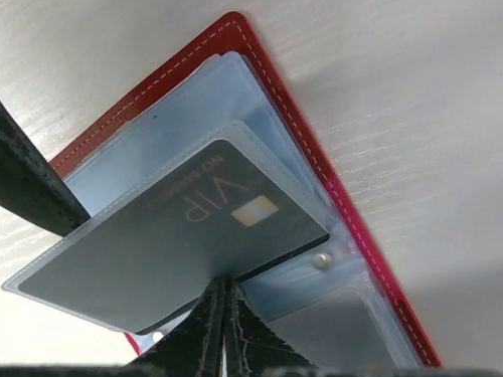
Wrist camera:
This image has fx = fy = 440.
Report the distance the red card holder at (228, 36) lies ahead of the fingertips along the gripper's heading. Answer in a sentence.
The approach depth from the fingertips to the red card holder is about 4.9 centimetres.
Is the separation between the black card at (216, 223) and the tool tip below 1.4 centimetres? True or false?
False.
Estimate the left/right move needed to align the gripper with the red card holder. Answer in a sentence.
The horizontal offset in the image from the tool tip to the red card holder is 0.2 centimetres right.
